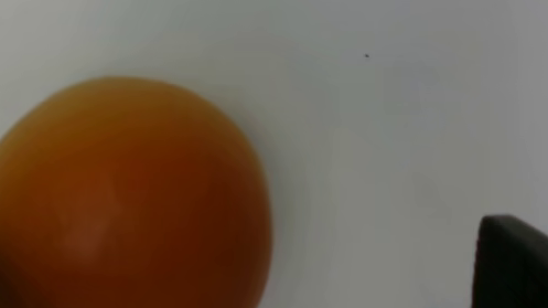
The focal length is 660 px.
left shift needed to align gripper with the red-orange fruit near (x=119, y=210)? yep
